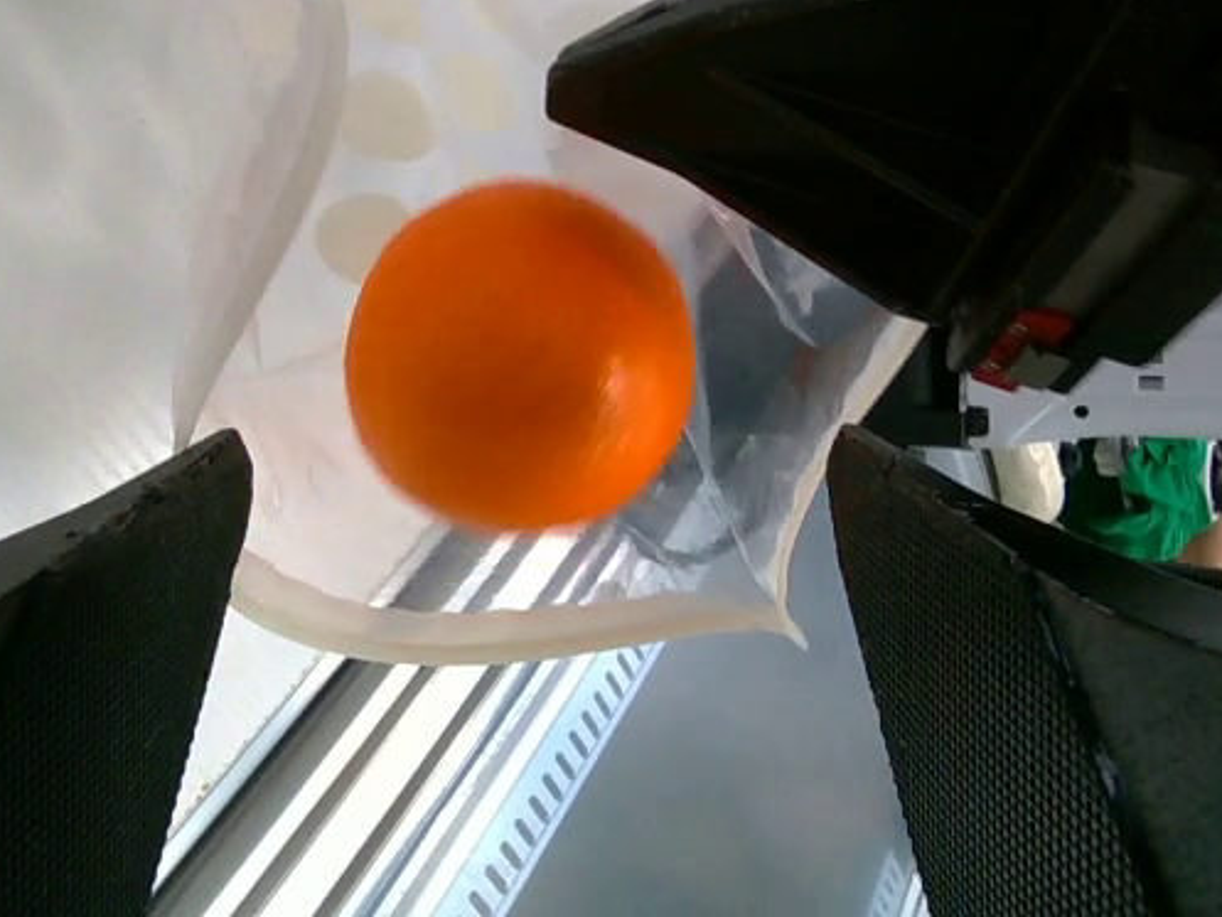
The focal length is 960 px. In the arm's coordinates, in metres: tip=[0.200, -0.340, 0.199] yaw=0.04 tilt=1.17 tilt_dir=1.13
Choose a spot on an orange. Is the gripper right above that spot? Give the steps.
Orange: pixel (517, 350)
Spot straight below the gripper: (419, 432)
Offset right in the picture ≈ 0.009 m
Offset up in the picture ≈ 0.015 m
Picture right, in the arm's axes = (cos(yaw), sin(yaw)) = (cos(0.04), sin(0.04)) = (0.999, 0.040)
Picture up, in the arm's axes = (-sin(yaw), cos(yaw)) = (-0.040, 0.999)
Move = offset right × picture right + offset up × picture up = 0.009 × (0.999, 0.040) + 0.015 × (-0.040, 0.999) = (0.008, 0.015) m
Target = tip + move = (0.200, -0.340) + (0.008, 0.015) = (0.208, -0.325) m
Distance to move = √(0.008² + 0.015²) = 0.017 m
Lined up (within 0.02 m)? 0.017 < 0.02, so yes
